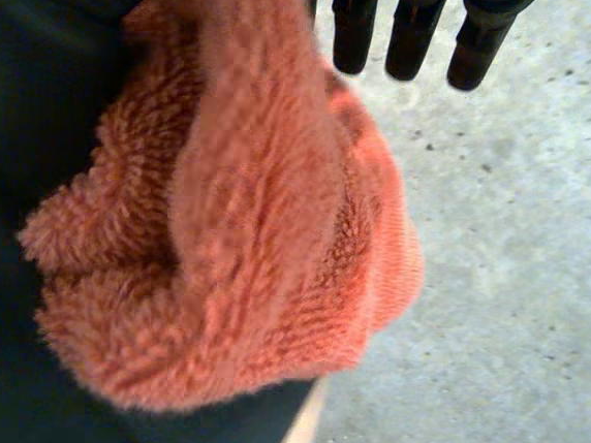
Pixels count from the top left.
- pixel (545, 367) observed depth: 0.548 metres.
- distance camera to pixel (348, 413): 0.600 metres.
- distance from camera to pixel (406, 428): 0.590 metres.
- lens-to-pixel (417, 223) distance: 0.543 metres.
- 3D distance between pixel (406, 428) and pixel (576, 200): 0.379 metres.
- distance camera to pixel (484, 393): 0.566 metres.
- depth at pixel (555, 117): 0.499 metres.
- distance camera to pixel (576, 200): 0.511 metres.
